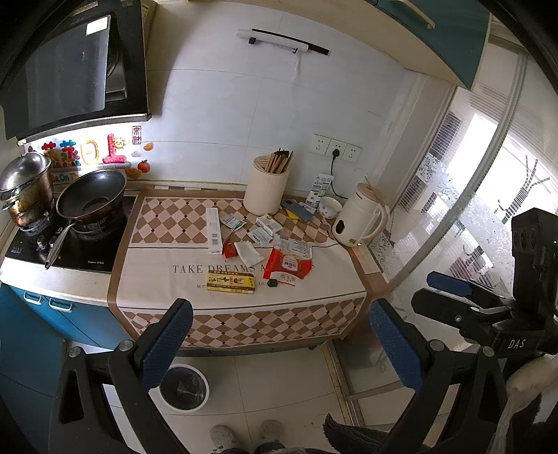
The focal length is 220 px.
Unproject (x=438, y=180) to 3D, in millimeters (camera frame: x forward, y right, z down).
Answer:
(648, 617, -217)

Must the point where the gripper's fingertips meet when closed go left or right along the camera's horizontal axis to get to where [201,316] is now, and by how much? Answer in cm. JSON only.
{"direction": "left", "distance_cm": 23.1}

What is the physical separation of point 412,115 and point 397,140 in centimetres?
14.5

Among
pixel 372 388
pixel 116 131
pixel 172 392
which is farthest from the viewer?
pixel 372 388

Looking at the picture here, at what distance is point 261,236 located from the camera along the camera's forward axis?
31.68 inches

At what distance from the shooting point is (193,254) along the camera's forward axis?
2.163 feet

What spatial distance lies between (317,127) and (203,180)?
21.89 inches

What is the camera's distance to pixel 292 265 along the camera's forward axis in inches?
29.01

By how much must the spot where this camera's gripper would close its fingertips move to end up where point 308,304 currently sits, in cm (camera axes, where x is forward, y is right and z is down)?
(52.4, 8.7, 18.2)

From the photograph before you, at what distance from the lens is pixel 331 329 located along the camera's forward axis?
83.2 cm

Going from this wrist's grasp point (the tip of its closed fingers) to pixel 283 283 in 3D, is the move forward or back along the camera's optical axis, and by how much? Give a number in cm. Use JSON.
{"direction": "forward", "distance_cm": 54.5}

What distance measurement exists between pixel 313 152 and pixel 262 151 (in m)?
0.228

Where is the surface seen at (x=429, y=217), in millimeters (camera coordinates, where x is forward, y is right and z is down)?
(713, 604, -78)

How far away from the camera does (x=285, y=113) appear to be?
74.5cm

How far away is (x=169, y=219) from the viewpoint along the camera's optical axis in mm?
739

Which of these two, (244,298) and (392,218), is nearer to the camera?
(244,298)

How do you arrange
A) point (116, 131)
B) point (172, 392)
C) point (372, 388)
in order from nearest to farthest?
point (116, 131) < point (172, 392) < point (372, 388)

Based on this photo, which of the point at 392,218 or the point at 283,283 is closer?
the point at 283,283

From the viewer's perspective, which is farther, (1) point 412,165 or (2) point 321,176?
(2) point 321,176

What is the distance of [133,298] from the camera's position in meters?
0.484

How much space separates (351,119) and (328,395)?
156.9 centimetres

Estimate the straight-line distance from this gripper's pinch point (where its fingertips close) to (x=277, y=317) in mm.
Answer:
573

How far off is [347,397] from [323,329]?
2.409 feet

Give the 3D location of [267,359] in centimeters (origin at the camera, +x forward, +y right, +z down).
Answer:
(117.6, -8.5, 77.4)

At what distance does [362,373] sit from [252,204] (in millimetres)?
1132

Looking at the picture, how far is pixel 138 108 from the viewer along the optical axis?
19.94 inches

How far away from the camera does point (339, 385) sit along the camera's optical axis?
1.113m
